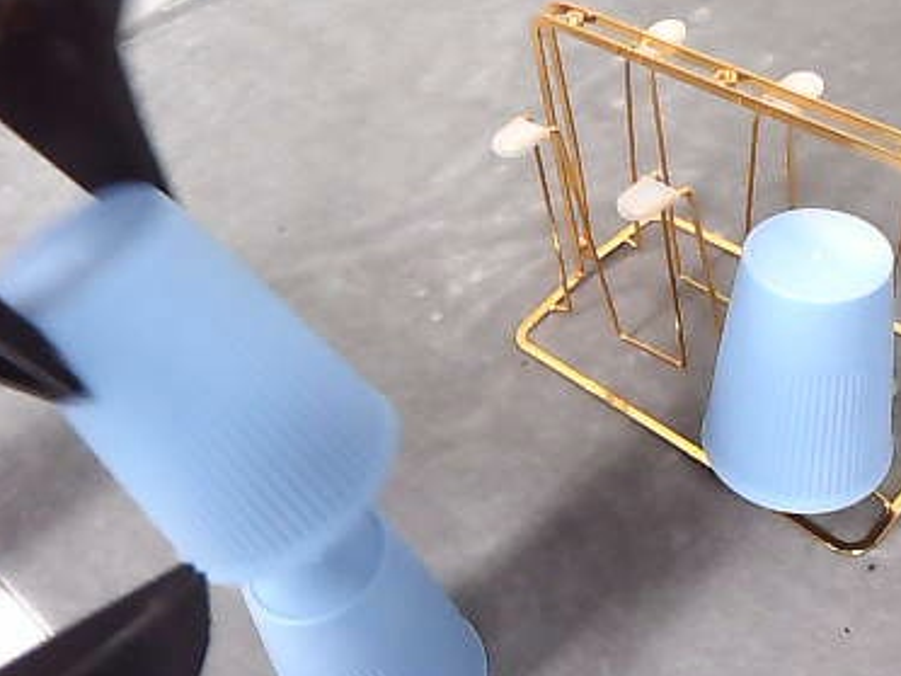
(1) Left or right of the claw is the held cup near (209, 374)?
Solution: left
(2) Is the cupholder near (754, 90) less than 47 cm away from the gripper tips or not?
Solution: yep
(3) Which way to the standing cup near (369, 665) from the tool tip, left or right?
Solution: left
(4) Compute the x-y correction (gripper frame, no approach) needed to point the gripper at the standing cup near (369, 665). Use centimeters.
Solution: left by 7.8 cm; down by 18.9 cm
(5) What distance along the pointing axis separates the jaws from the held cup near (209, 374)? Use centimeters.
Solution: 16.5 cm
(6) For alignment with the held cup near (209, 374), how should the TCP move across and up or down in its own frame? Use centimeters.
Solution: left by 9.9 cm; down by 4.4 cm
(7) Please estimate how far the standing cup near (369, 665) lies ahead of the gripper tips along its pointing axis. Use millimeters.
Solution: 229 mm
